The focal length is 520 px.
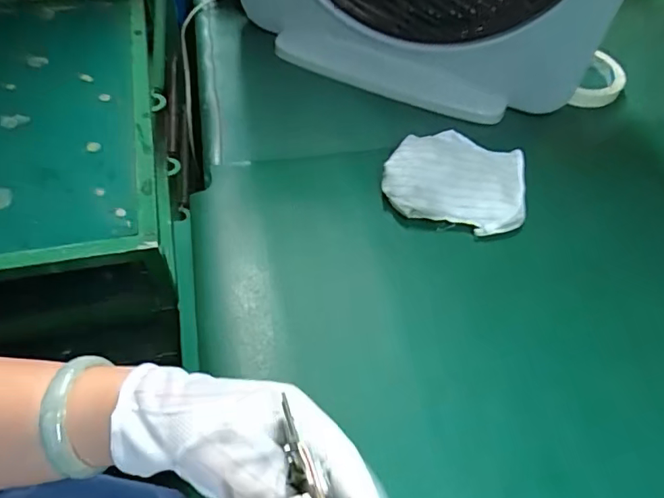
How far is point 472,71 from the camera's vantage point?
52.2cm

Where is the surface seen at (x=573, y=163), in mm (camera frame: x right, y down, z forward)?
(242, -85, 524)

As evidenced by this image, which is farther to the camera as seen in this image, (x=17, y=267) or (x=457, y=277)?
(x=17, y=267)

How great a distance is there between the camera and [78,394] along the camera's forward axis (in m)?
0.298

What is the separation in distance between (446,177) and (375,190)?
2.42 inches

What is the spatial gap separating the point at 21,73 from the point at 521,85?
2.076 ft

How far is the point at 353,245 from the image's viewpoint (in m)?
0.439

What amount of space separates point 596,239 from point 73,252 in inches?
20.17

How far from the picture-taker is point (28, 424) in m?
0.314

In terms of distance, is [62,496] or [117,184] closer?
[62,496]

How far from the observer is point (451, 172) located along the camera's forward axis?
0.448m

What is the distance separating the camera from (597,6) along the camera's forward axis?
1.464 feet

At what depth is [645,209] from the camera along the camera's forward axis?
0.501 m

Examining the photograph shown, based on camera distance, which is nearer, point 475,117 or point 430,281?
point 430,281

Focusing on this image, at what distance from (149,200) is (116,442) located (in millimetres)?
354

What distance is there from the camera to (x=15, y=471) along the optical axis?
12.58 inches

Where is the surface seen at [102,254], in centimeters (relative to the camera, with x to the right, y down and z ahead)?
(-23.6, 0.5, 53.9)

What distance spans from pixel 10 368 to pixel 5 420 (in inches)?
1.23

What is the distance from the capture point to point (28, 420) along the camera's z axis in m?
0.314

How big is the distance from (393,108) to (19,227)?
1.361ft

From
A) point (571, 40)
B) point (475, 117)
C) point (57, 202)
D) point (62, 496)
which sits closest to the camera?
point (62, 496)

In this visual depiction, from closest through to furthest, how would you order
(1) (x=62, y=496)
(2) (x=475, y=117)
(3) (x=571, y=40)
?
1. (1) (x=62, y=496)
2. (3) (x=571, y=40)
3. (2) (x=475, y=117)

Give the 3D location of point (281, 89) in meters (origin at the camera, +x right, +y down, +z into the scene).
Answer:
(-0.052, -0.166, 0.544)
